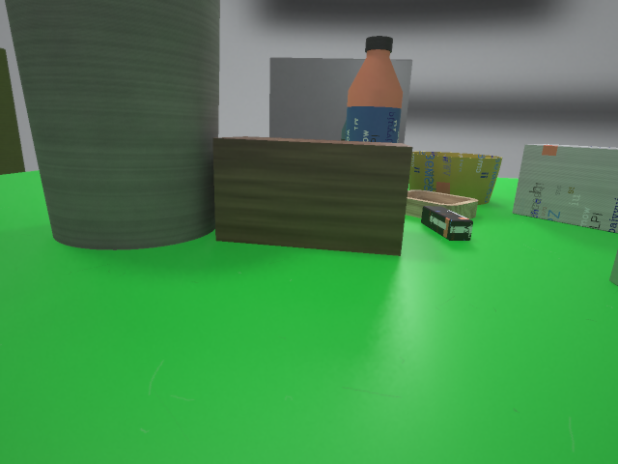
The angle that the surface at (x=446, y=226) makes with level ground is 89 degrees.
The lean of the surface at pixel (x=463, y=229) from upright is 0 degrees.
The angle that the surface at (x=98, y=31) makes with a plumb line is 2 degrees.
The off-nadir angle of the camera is 75 degrees.
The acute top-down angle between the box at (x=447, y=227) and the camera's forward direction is 7 degrees.
